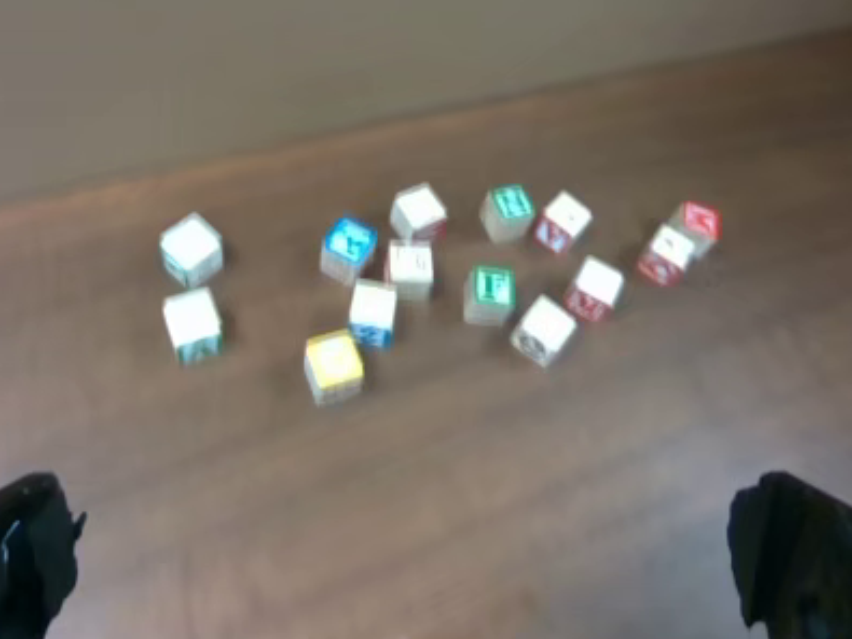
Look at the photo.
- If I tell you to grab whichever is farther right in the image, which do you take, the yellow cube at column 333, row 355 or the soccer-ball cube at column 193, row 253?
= the yellow cube
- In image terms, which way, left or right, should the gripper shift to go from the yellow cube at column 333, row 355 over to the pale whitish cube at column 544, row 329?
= right
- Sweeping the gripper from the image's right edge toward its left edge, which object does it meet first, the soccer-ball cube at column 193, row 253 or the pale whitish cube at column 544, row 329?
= the pale whitish cube
